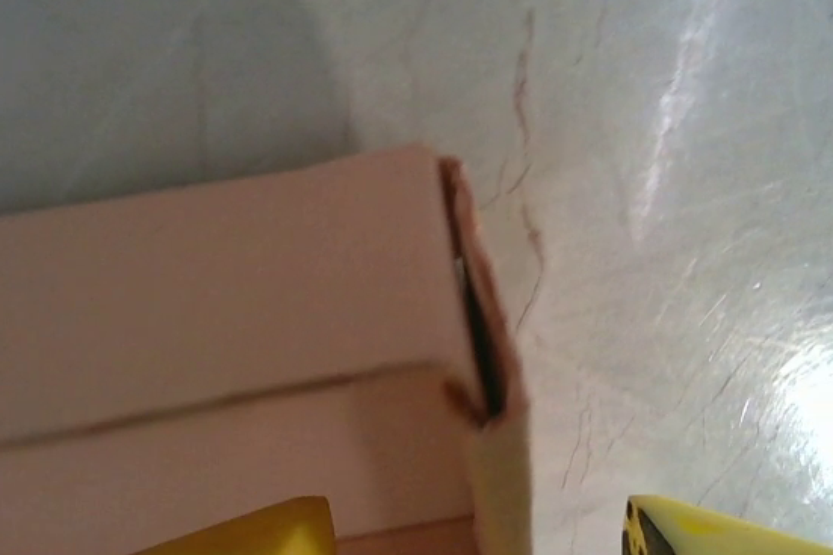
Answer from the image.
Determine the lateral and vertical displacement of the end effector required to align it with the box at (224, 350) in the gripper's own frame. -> 0.037 m left, 0.028 m up
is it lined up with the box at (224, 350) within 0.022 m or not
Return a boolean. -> false
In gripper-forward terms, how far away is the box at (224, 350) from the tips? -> approximately 0.007 m
